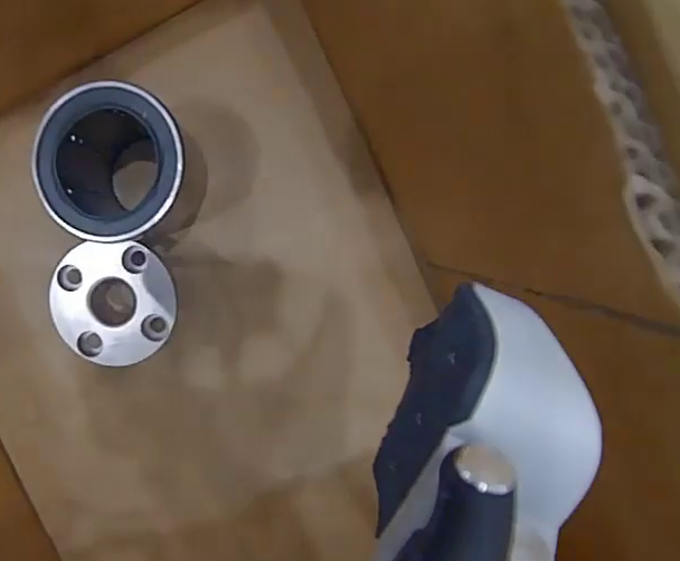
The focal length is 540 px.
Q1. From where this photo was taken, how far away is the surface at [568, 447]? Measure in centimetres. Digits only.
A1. 9

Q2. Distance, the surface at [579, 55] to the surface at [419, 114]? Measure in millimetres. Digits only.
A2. 79

